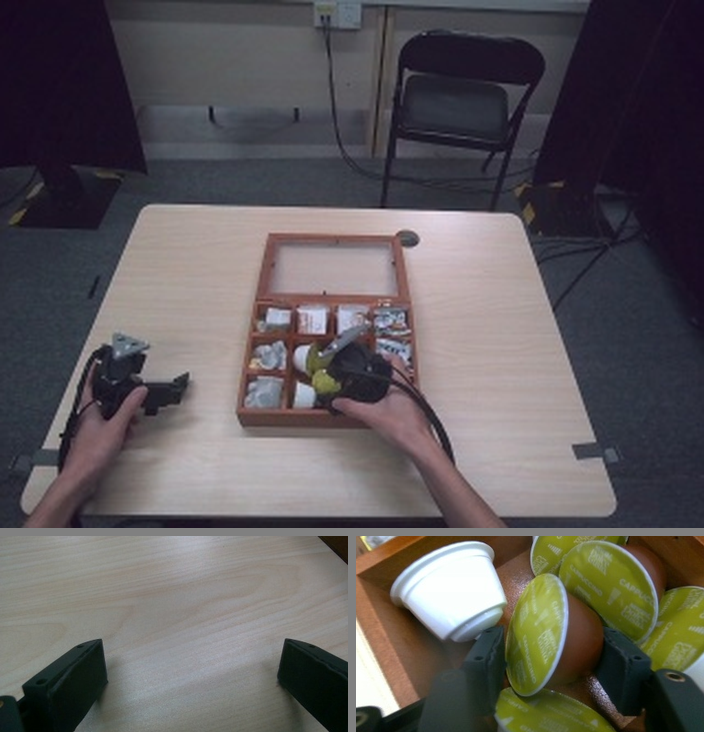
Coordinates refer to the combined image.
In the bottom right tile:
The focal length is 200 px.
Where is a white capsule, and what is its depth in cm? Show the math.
Location: (452, 591)
Edges: (418, 617), (493, 567)
Size in the image = sqrt((493 - 418)**2 + (617 - 567)**2) = 90 px
True size ~ 4.1 cm
Distance from the camera = focal length * true size / size in the image = 200 * 4.1 / 90 = 9.1 cm
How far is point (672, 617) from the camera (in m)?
0.084
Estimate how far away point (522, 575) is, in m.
0.131
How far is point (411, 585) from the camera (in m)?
0.082
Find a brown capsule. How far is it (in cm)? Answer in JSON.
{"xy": [578, 640], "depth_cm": 7.0}
